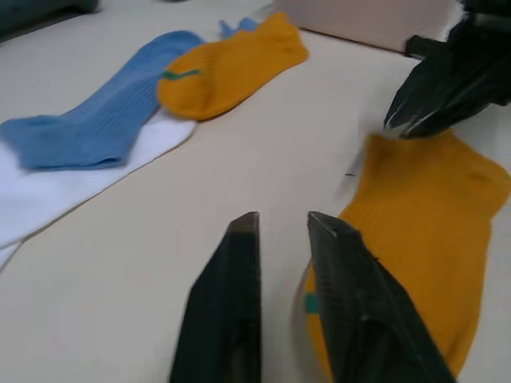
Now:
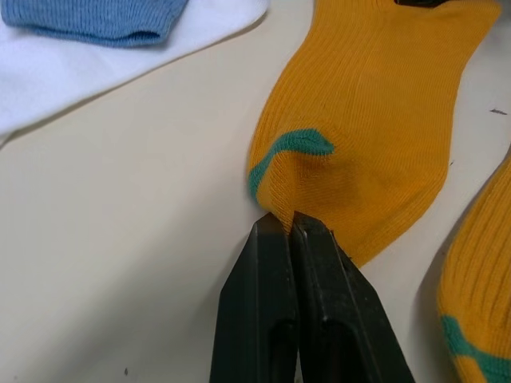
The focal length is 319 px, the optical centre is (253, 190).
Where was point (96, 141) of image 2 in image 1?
[81, 233]
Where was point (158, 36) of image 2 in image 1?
[119, 159]
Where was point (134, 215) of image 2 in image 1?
[108, 276]
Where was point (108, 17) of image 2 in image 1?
[86, 152]
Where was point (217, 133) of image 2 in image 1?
[160, 217]
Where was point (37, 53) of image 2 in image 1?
[40, 182]
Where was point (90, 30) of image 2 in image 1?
[74, 162]
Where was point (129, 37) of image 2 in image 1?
[101, 162]
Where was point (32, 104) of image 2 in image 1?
[39, 215]
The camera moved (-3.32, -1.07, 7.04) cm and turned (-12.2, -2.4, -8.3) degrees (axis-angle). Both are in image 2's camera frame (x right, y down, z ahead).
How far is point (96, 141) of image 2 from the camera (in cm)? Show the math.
Same point in image 1: (81, 233)
Lens distortion: small
Corrected for the turn = (81, 233) rotated by (12.2, 2.4, 8.3) degrees = (98, 141)
Disparity in x = 98 - 96 = 2 px, too small to triangulate
Estimated depth ≈ 12.1 cm
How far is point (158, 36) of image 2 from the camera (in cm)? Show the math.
Same point in image 1: (119, 159)
Lens distortion: small
Corrected for the turn = (119, 159) rotated by (12.2, 2.4, 8.3) degrees = (139, 70)
Disparity in y = 70 - 36 = 34 px
Pixels from centre = 70 - 190 = -120 px
Depth = (focal length × move down - pixels from centre × move ahead) / disparity = (319 × (-1.07) - (-120) × 7.04) / 34 = (-341.33 - (-844.8)) / 34 = 503.47 / 34 = 14.8 cm
